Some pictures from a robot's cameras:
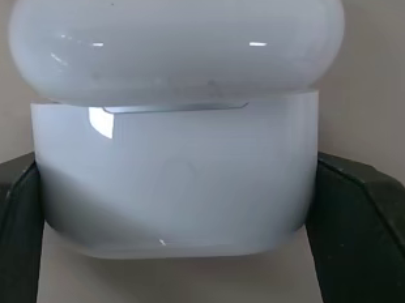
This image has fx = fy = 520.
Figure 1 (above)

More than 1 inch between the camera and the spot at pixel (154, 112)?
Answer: Yep.
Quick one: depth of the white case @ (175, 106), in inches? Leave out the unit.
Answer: 3.2
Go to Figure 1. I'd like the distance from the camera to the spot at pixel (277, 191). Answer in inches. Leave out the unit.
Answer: 3.4
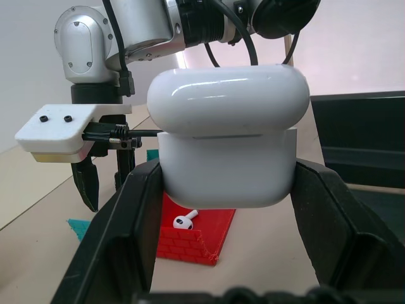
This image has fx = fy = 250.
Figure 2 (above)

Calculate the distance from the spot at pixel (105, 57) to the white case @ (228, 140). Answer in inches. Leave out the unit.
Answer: 7.9
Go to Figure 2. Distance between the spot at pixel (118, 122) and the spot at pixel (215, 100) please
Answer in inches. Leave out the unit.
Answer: 7.8
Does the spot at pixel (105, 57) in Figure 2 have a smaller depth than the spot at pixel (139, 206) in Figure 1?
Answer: Nope.
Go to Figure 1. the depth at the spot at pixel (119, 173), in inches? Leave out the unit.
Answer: 3.3
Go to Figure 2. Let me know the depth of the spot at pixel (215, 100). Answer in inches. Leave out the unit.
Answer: 2.8
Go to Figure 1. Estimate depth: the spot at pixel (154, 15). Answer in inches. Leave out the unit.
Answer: 2.7
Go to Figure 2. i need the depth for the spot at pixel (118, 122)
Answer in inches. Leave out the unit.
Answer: 9.8
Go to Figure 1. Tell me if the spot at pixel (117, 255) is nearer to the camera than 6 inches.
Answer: Yep.
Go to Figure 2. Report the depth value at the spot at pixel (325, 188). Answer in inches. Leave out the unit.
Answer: 2.7
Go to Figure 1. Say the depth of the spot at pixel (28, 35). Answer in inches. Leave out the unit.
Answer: 2.8
